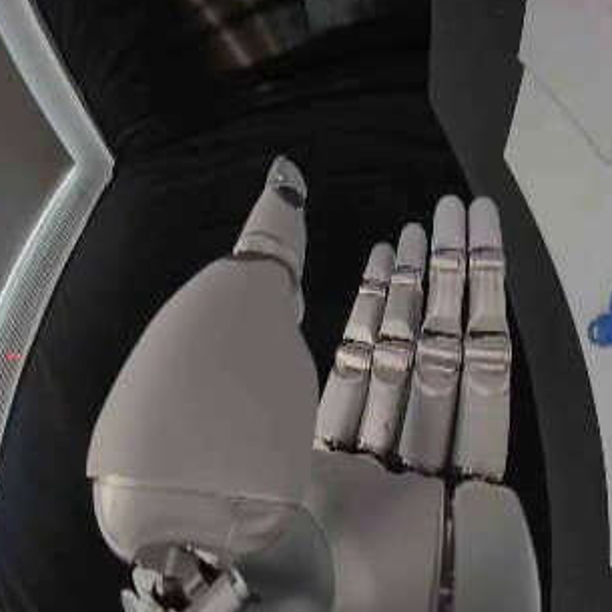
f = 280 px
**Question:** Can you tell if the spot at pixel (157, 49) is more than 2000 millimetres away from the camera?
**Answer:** no

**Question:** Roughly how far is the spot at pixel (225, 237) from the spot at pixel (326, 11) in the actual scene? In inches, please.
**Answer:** 33.0 inches

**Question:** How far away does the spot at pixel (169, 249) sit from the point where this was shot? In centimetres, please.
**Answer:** 99.8 centimetres

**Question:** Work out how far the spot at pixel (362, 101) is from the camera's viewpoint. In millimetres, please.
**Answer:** 1080 millimetres

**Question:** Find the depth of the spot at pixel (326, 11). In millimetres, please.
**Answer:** 850 millimetres

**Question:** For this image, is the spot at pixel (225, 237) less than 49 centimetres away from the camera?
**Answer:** no

